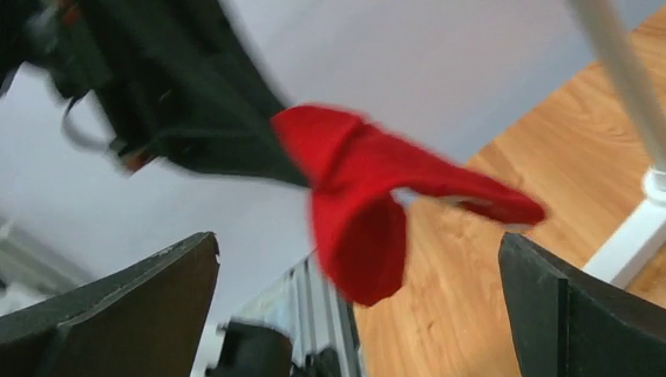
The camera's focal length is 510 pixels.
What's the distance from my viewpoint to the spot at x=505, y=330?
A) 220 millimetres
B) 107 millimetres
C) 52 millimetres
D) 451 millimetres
D)
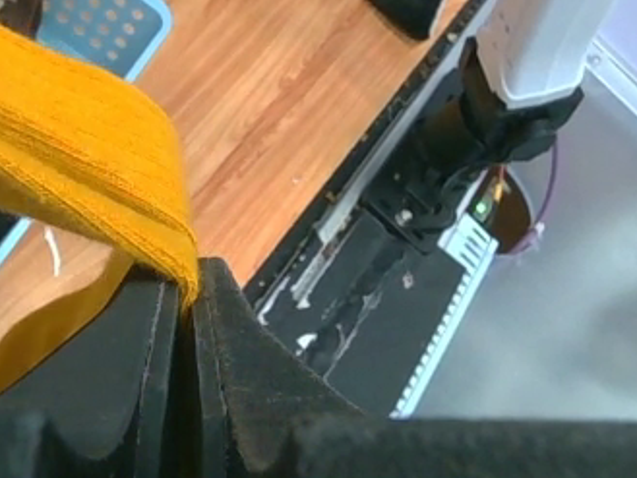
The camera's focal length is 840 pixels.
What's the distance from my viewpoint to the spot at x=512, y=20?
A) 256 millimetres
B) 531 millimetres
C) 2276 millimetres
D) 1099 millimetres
B)
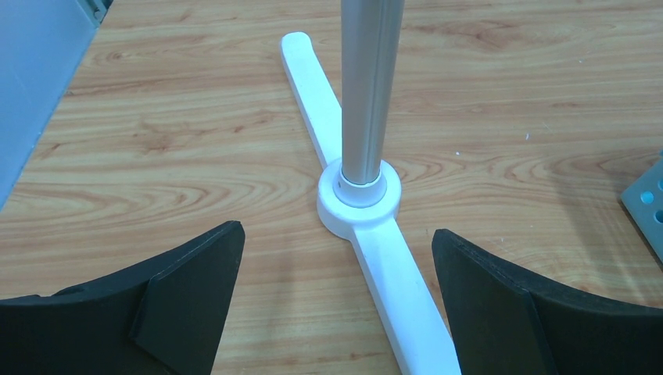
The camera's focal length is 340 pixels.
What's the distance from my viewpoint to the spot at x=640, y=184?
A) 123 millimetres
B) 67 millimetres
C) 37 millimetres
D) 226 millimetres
D)
